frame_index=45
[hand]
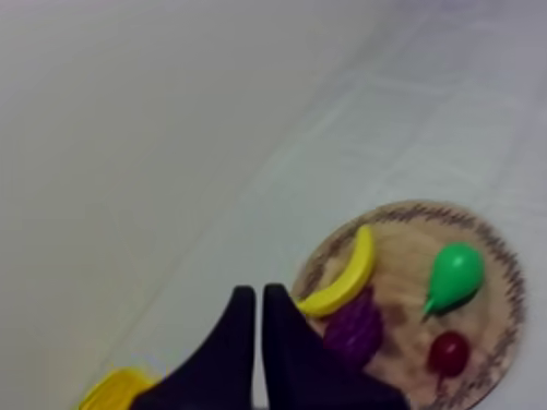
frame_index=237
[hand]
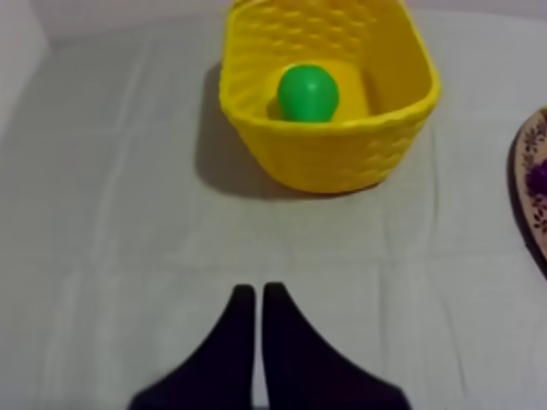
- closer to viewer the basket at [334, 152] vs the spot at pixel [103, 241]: The basket at [334, 152].
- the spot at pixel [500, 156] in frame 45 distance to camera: 24.4 inches.
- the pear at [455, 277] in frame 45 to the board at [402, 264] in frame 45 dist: 4.4 inches.
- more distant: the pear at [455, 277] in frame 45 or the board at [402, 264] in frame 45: The board.
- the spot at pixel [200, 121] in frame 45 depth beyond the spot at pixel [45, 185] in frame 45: 5.7 inches.
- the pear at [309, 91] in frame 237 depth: 16.1 inches.
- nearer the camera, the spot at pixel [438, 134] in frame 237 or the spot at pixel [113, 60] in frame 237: The spot at pixel [438, 134] in frame 237.
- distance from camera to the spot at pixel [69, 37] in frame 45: 21.6 inches.
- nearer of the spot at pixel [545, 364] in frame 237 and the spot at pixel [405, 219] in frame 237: The spot at pixel [545, 364] in frame 237.
